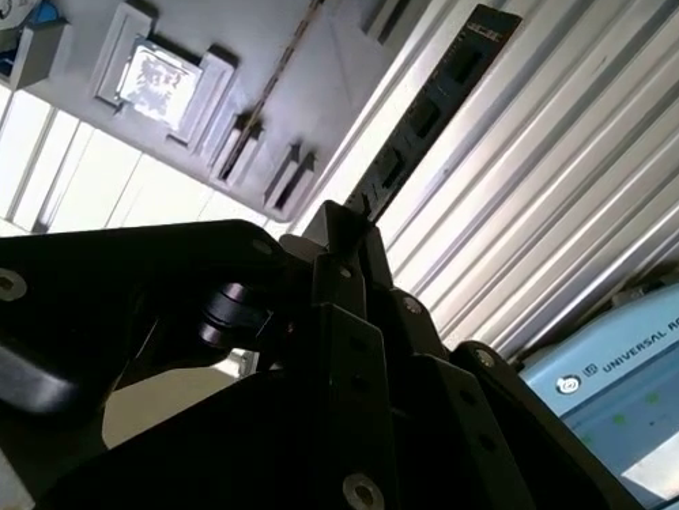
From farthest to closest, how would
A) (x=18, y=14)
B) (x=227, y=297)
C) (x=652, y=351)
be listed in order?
(x=652, y=351) > (x=18, y=14) > (x=227, y=297)

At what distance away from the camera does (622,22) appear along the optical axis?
297 mm

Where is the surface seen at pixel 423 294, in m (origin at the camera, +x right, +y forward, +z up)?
(0.058, 0.376, -0.027)

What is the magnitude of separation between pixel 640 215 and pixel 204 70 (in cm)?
28.5

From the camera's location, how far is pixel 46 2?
10.54 inches

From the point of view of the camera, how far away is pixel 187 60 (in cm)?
28.2

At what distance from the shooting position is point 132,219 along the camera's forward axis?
338 millimetres

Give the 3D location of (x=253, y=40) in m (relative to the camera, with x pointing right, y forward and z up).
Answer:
(-0.046, 0.284, 0.114)

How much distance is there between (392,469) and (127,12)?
0.272m

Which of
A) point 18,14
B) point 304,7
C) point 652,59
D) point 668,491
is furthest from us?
point 668,491

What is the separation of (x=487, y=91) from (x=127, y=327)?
0.921 feet

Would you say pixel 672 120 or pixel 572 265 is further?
pixel 572 265

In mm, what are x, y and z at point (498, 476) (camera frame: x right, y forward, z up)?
(22, 74, -30)

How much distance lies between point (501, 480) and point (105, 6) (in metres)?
0.291

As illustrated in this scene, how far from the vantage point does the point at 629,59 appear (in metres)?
0.307

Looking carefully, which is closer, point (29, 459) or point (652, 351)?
point (29, 459)

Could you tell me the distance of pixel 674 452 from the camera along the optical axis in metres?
0.423

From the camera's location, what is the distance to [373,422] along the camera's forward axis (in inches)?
2.93

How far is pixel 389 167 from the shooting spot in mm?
152

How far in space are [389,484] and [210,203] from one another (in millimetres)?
288

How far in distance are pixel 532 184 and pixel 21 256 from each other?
12.41 inches

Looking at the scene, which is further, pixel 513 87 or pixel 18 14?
pixel 513 87

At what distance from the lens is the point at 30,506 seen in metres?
0.059
